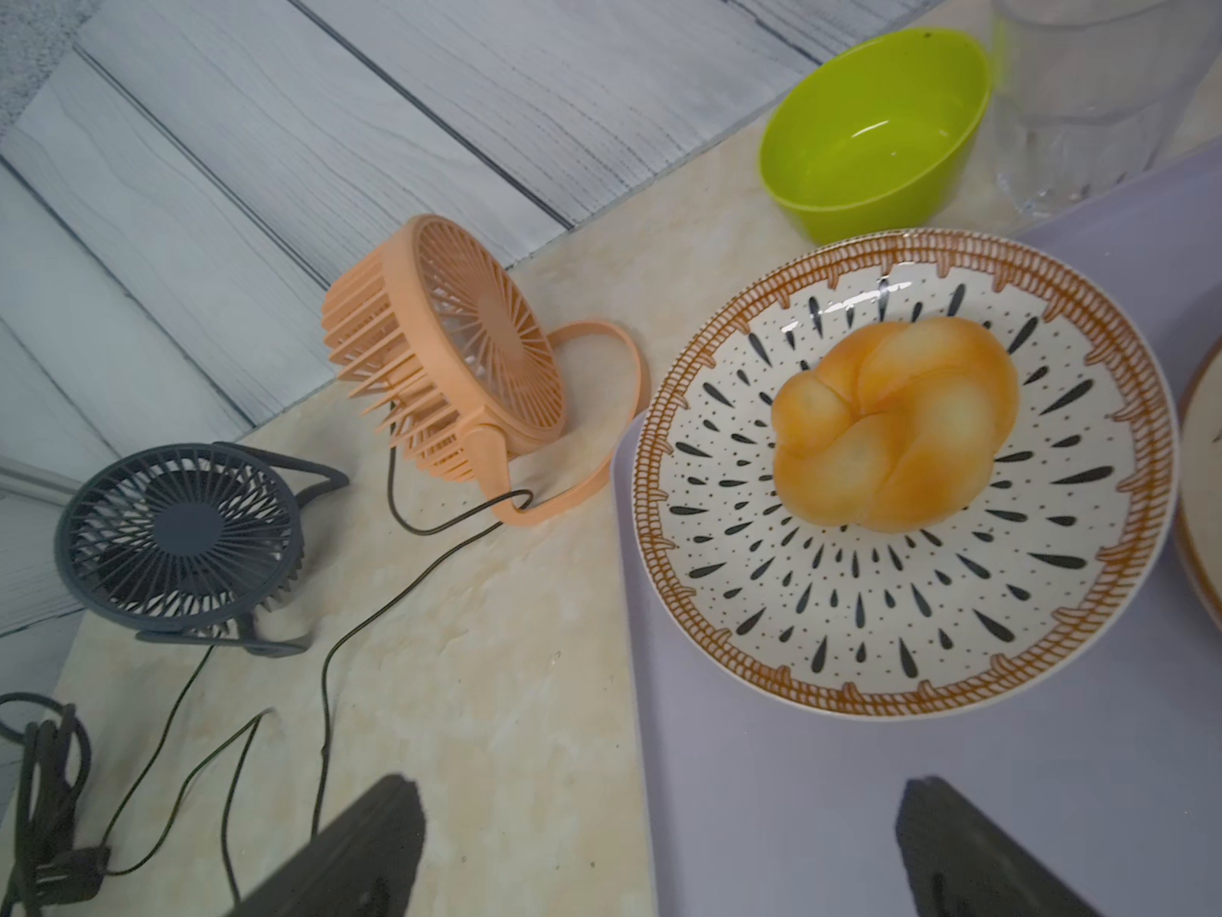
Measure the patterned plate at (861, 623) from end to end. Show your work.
Physical span ≈ 19.1 cm
Edge pixels: (881, 234), (929, 713)
Apparent span = √((929 - 881)² + (713 - 234)²) = 481 px
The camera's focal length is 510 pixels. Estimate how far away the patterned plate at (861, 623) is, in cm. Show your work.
Depth = focal length · physical span / apparent span = 510 · 19.1 / 481 = 20.3 cm
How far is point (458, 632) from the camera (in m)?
0.326
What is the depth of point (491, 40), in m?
0.339
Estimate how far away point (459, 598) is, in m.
0.335
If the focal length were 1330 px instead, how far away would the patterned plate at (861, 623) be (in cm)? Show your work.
Depth = focal length · physical span / apparent span = 1330 · 19.1 / 481 = 52.8 cm
